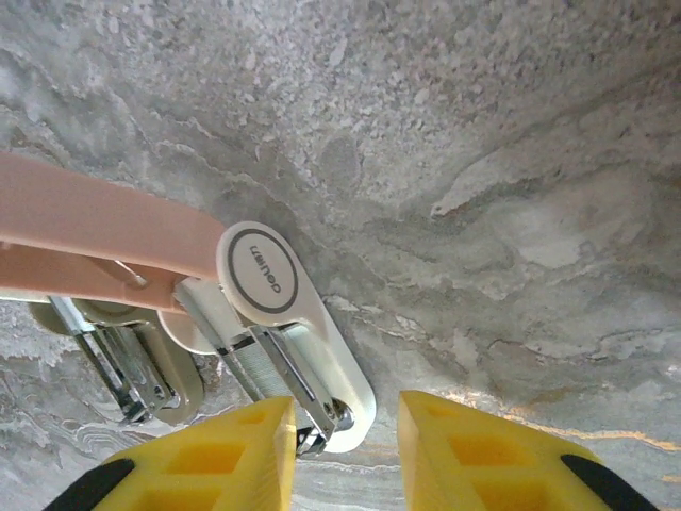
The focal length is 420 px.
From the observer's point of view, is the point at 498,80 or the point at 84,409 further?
the point at 84,409

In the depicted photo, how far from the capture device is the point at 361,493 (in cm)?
12.7

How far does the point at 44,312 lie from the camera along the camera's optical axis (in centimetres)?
12.7

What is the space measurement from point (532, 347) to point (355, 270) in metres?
0.043

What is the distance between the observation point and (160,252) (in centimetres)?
7.9

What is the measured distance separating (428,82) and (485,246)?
3.5 centimetres

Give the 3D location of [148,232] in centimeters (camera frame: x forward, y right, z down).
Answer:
(7.9, -3.7, -0.4)

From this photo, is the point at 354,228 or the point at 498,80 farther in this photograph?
the point at 354,228

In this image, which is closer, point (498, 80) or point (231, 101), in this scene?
point (498, 80)

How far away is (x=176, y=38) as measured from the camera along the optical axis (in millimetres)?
104

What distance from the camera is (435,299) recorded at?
0.316 feet

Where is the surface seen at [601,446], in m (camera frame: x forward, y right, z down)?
(0.090, 0.057, 0.042)

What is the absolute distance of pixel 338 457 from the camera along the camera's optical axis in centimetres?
12.6

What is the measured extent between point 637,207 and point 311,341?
75 mm

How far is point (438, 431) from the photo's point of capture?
2.81 inches

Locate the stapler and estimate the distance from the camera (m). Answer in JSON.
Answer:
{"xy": [261, 279], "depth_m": 0.095}

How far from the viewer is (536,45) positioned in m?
0.073

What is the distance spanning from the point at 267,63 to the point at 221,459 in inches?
3.30
